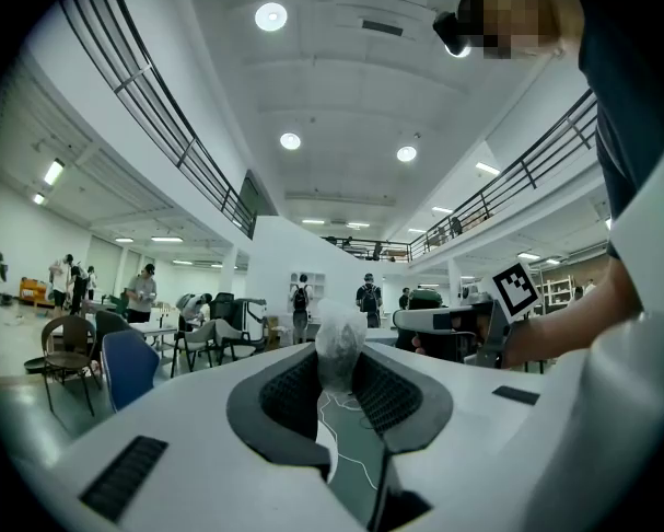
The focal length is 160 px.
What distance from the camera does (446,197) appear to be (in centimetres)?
681.3

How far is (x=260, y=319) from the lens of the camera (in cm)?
373.8

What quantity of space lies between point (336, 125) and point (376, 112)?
137.2 centimetres

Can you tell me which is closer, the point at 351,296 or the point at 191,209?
the point at 191,209

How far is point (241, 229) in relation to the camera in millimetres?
5110

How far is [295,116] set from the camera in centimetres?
410.6

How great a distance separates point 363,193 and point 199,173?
23.283 feet

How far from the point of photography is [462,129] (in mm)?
3300

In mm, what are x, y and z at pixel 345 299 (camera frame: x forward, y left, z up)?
(5114, -410, -1052)

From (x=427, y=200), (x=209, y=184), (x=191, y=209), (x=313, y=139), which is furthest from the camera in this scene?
(x=427, y=200)

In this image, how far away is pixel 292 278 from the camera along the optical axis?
5037mm

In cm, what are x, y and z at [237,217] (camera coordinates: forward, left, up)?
(499.7, 315.8, 161.9)

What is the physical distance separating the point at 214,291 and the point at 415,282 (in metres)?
9.762

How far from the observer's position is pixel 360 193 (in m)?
7.958

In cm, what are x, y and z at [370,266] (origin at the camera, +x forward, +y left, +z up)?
(565.6, -133.6, -2.0)

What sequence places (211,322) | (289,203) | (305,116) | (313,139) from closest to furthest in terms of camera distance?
(211,322), (305,116), (313,139), (289,203)

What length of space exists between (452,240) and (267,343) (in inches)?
246.20

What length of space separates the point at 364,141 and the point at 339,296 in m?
5.452

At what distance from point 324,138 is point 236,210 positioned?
153.78 inches

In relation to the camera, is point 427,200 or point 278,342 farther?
point 427,200

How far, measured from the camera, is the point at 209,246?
4679 mm

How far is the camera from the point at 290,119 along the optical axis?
4.226 metres

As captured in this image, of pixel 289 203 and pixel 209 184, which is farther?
pixel 289 203
